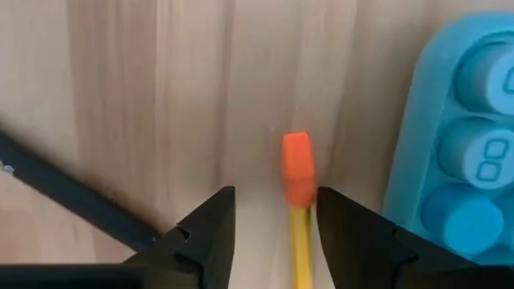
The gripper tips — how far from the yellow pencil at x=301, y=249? 2.3 centimetres
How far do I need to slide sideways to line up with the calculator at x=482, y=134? right 4.9 centimetres
